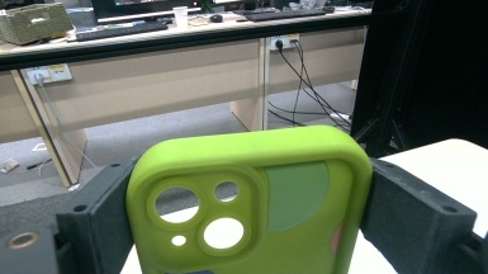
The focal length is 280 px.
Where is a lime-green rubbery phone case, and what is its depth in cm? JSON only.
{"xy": [295, 170], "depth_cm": 8.2}
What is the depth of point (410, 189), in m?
0.075
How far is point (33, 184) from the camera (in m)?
1.614
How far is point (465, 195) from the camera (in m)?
0.405
